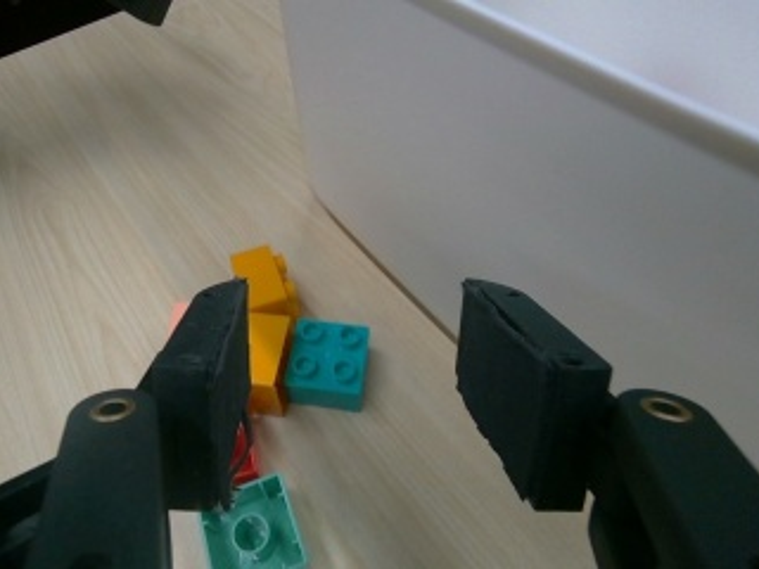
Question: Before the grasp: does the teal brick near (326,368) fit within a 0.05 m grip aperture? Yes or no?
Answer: Yes.

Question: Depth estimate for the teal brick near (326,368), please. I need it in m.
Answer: 0.208 m.

